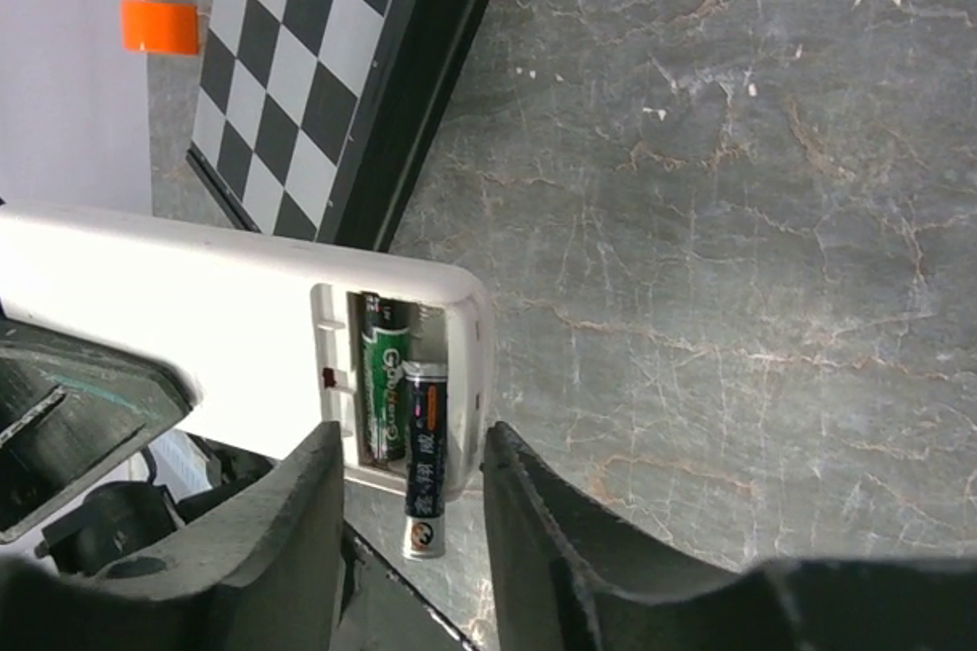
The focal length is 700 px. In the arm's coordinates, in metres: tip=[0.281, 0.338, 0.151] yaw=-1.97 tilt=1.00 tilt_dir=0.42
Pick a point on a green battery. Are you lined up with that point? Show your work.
Green battery: pixel (386, 383)
Spot straight below the gripper: (413, 434)
Error right in the picture ≈ -0.005 m
Error up in the picture ≈ 0.011 m
Picture right, in the arm's axes = (cos(yaw), sin(yaw)) = (cos(-1.97), sin(-1.97)) = (-0.389, -0.921)
Picture up, in the arm's axes = (-sin(yaw), cos(yaw)) = (0.921, -0.389)
Move = error right · picture right + error up · picture up = -0.005 · (-0.389, -0.921) + 0.011 · (0.921, -0.389) = (0.012, 0.000) m
New position = tip + move = (0.281, 0.338) + (0.012, 0.000) = (0.293, 0.338) m
Distance to move = √(0.012² + 0.000²) = 0.012 m
Lined up (within 0.02 m)? 0.012 < 0.02, so yes
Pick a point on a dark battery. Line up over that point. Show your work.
Dark battery: pixel (428, 458)
Spot straight below the gripper: (413, 434)
Error right in the picture ≈ 0.007 m
Error up in the picture ≈ -0.003 m
Picture right, in the arm's axes = (cos(yaw), sin(yaw)) = (cos(-1.97), sin(-1.97)) = (-0.389, -0.921)
Picture up, in the arm's axes = (-sin(yaw), cos(yaw)) = (0.921, -0.389)
Move = error right · picture right + error up · picture up = 0.007 · (-0.389, -0.921) + (-0.003) · (0.921, -0.389) = (-0.005, -0.005) m
New position = tip + move = (0.281, 0.338) + (-0.005, -0.005) = (0.276, 0.333) m
Distance to move = √((-0.005)² + (-0.005)²) = 0.007 m
Lined up before the move (within 0.02 m)? 0.007 < 0.02, so yes
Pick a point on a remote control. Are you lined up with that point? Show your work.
Remote control: pixel (177, 296)
Spot straight below the gripper: (413, 434)
Error right in the picture ≈ -0.046 m
Error up in the picture ≈ 0.027 m
Picture right, in the arm's axes = (cos(yaw), sin(yaw)) = (cos(-1.97), sin(-1.97)) = (-0.389, -0.921)
Picture up, in the arm's axes = (-sin(yaw), cos(yaw)) = (0.921, -0.389)
Move = error right · picture right + error up · picture up = -0.046 · (-0.389, -0.921) + 0.027 · (0.921, -0.389) = (0.043, 0.032) m
New position = tip + move = (0.281, 0.338) + (0.043, 0.032) = (0.324, 0.370) m
Distance to move = √(0.043² + 0.032²) = 0.054 m
Lined up (within 0.02 m)? 0.054 ≥ 0.02, so no
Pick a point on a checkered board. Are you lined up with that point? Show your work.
Checkered board: pixel (306, 65)
Spot straight below the gripper: (413, 434)
Error right in the picture ≈ -0.193 m
Error up in the picture ≈ 0.100 m
Picture right, in the arm's axes = (cos(yaw), sin(yaw)) = (cos(-1.97), sin(-1.97)) = (-0.389, -0.921)
Picture up, in the arm's axes = (-sin(yaw), cos(yaw)) = (0.921, -0.389)
Move = error right · picture right + error up · picture up = -0.193 · (-0.389, -0.921) + 0.100 · (0.921, -0.389) = (0.167, 0.139) m
New position = tip + move = (0.281, 0.338) + (0.167, 0.139) = (0.448, 0.477) m
Distance to move = √(0.167² + 0.139²) = 0.217 m
Lined up (within 0.02 m)? 0.217 ≥ 0.02, so no
